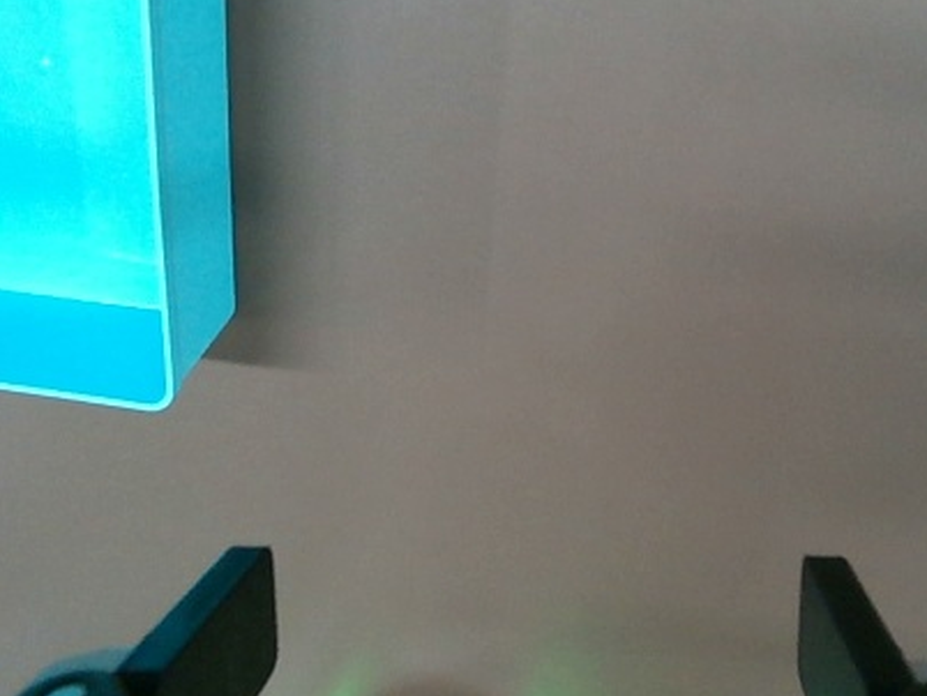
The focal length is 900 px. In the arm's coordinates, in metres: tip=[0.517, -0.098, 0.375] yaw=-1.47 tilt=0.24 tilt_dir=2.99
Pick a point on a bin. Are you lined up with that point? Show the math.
Bin: pixel (187, 97)
Spot straight below the gripper: (615, 169)
Error right in the picture ≈ -0.222 m
Error up in the picture ≈ 0.052 m
Picture right, in the arm's axes = (cos(yaw), sin(yaw)) = (cos(-1.47), sin(-1.47)) = (0.101, -0.995)
Picture up, in the arm's axes = (-sin(yaw), cos(yaw)) = (0.995, 0.101)
Move = error right × picture right + error up × picture up = -0.222 × (0.101, -0.995) + 0.052 × (0.995, 0.101) = (0.029, 0.226) m
Target = tip + move = (0.517, -0.098) + (0.029, 0.226) = (0.546, 0.128) m
Distance to move = √(0.029² + 0.226²) = 0.228 m
Lined up (within 0.02 m)? 0.228 ≥ 0.02, so no
